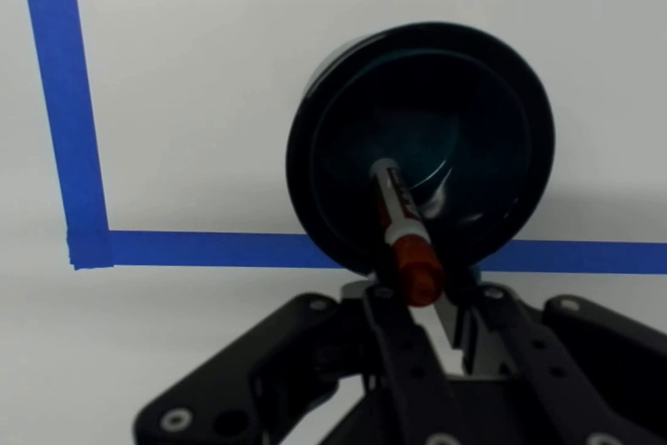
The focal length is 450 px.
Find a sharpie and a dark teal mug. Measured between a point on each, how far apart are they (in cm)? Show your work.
Sharpie: at (402, 212), depth ≈ 18.5 cm
Dark teal mug: at (543, 142), depth ≈ 17.4 cm
Gap in the image plane ≈ 5.9 cm
Depth gap = 18.5 − 17.4 = 1.1 cm
Total distance = √(gap in the image plane² + depth gap²) = √(5.9² + 1.1²) = 6.0 cm
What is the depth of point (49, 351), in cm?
30.8
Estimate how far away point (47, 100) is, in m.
0.243
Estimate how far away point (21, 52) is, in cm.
23.2
